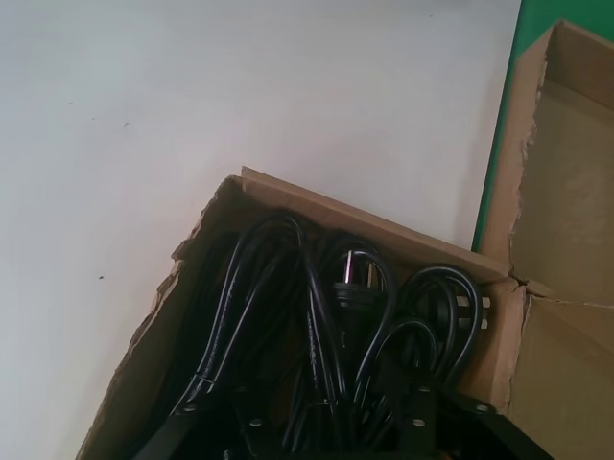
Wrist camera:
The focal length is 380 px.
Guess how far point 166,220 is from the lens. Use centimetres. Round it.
around 25 cm

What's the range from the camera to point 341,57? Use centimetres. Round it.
around 32 cm

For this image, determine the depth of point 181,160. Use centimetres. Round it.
around 26 cm

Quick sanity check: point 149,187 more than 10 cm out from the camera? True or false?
true

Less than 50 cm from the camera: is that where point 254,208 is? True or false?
true

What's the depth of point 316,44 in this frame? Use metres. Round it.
around 0.31 m

